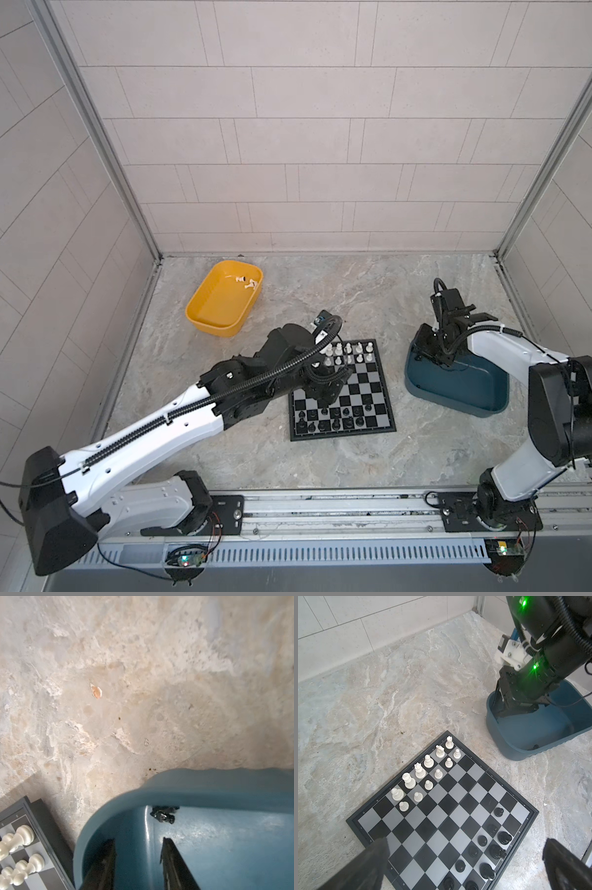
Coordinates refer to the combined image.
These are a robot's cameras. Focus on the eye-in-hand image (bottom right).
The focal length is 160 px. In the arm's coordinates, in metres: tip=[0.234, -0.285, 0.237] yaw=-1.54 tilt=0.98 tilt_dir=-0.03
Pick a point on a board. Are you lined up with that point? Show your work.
Board: pixel (449, 804)
Where the gripper would land if lowered vertically: (452, 850)
Gap right in the image ≈ -0.009 m
Gap up in the image ≈ 0.072 m
Image right, in the arm's axes = (cos(yaw), sin(yaw)) = (cos(-1.54), sin(-1.54)) = (0.031, -1.000)
Image up, in the arm's axes = (-sin(yaw), cos(yaw)) = (1.000, 0.031)
Move = gap right · image right + gap up · image up = -0.009 · (0.031, -1.000) + 0.072 · (1.000, 0.031) = (0.072, 0.011) m
New position = tip + move = (0.234, -0.285) + (0.072, 0.011) = (0.306, -0.274) m
Distance to move = √(0.072² + 0.011²) = 0.073 m
Lined up (within 0.02 m)? 0.073 ≥ 0.02, so no
